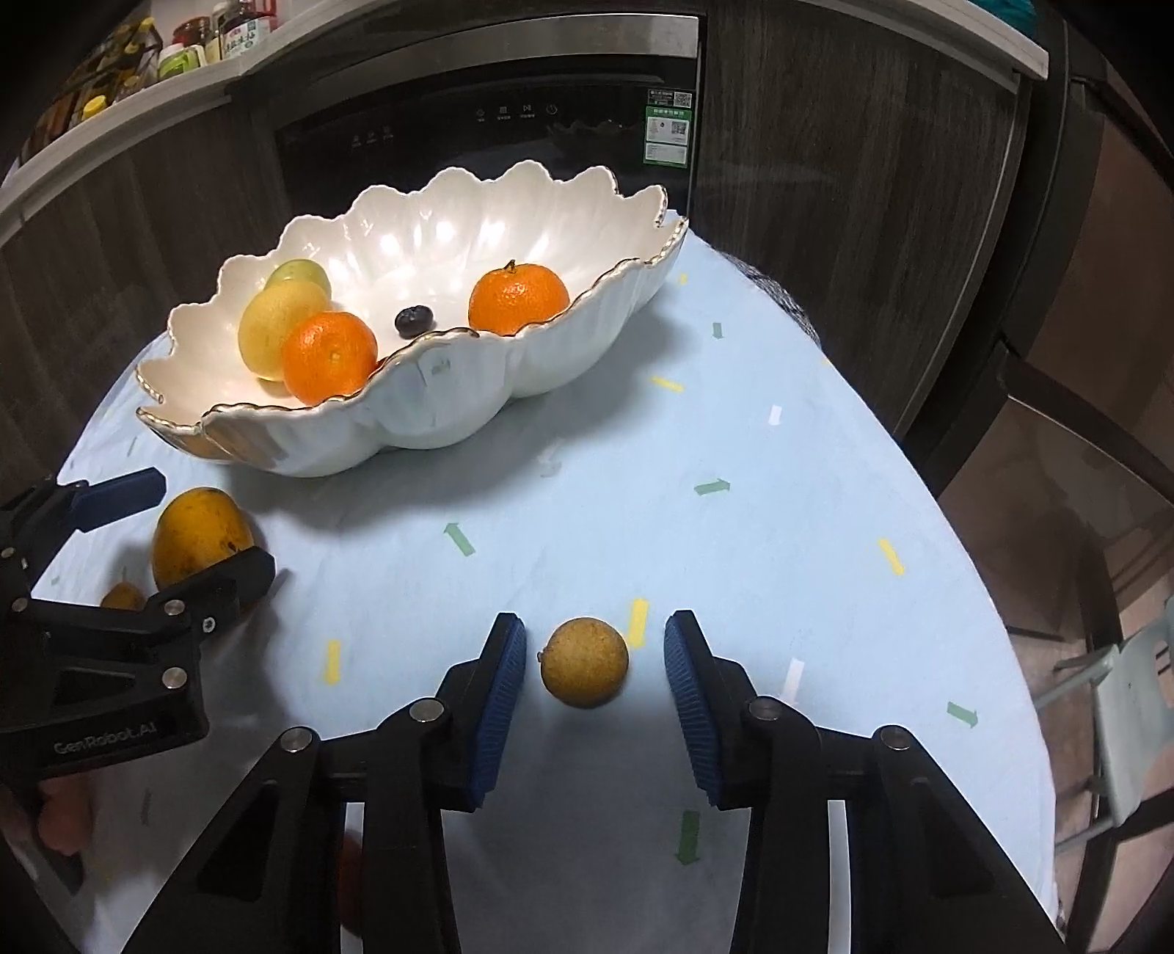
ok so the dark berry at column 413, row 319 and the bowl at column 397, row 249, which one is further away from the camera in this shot bowl
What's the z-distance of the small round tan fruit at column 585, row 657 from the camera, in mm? 106
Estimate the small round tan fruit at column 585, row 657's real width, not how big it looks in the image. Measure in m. 0.02
